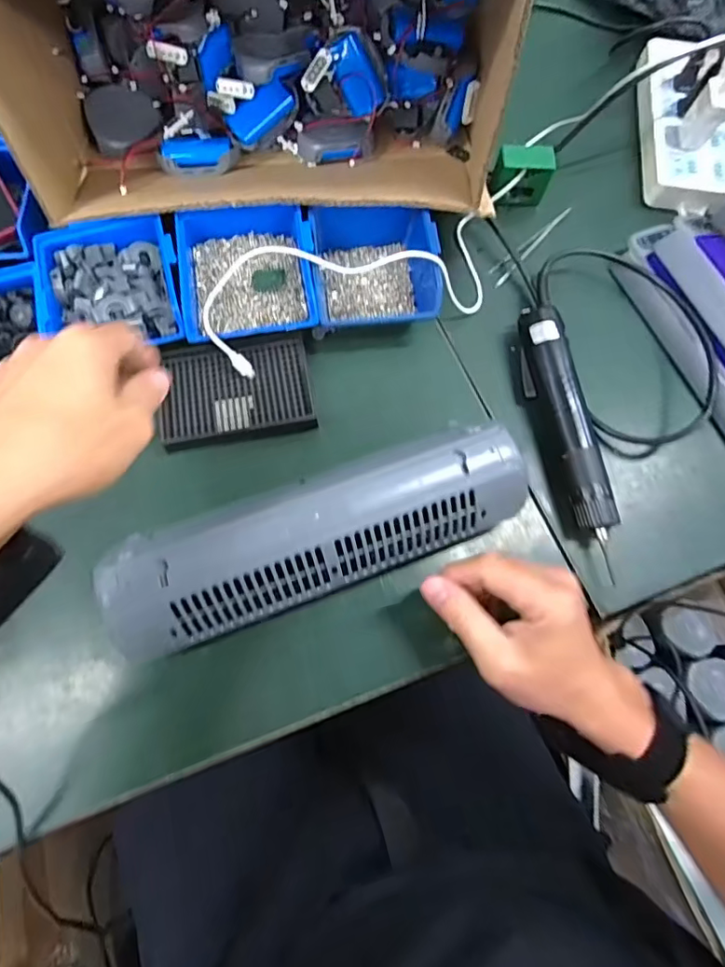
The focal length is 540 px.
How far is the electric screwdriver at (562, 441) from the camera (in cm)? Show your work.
Edge pixels: (530, 307), (610, 584)
Real size parallel to the image plane ≈ 24.5 cm
Size in the image = √((610 - 530)² + (584 - 307)²) = 288 px
Distance from the camera = focal length × real size / size in the image = 540 × 24.5 / 288 = 45.9 cm
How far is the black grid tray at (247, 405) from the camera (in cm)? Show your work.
Edge pixels: (157, 419), (311, 395)
Real size parallel to the image plane ≈ 14.0 cm
Size in the image = √((311 - 157)² + (419 - 395)²) = 156 px
Distance from the camera = focal length × real size / size in the image = 540 × 14.0 / 156 = 48.5 cm
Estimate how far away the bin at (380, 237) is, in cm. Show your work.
Edge pixels: (311, 276), (441, 277)
Real size parallel to the image plane ≈ 12.2 cm
Size in the image = √((441 - 311)² + (277 - 276)²) = 130 px
Distance from the camera = focal length × real size / size in the image = 540 × 12.2 / 130 = 50.7 cm
